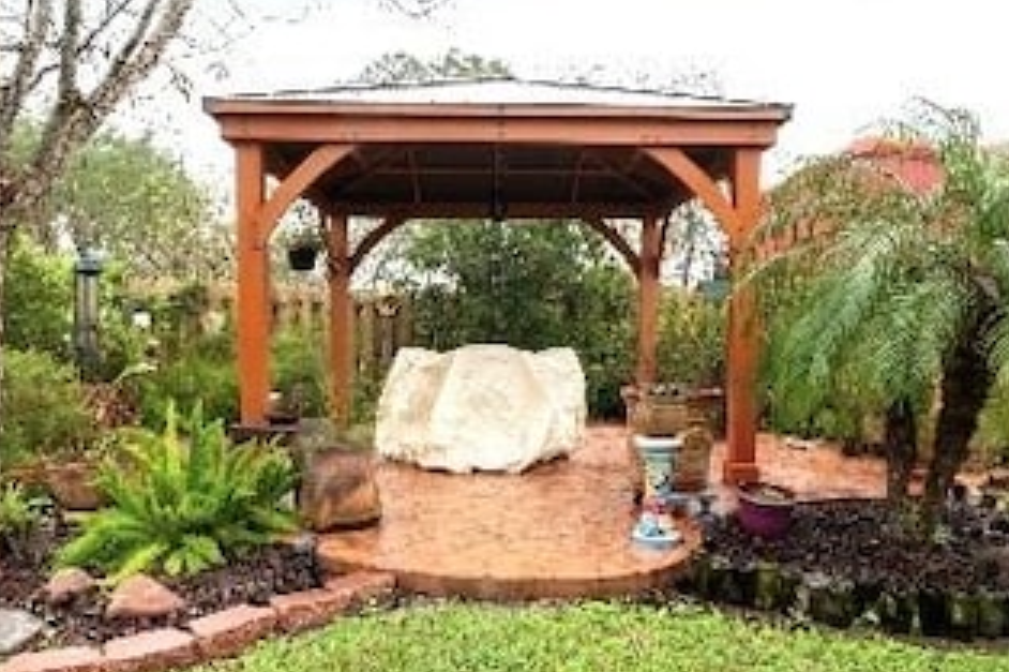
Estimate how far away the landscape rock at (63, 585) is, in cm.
438.7
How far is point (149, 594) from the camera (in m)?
4.250
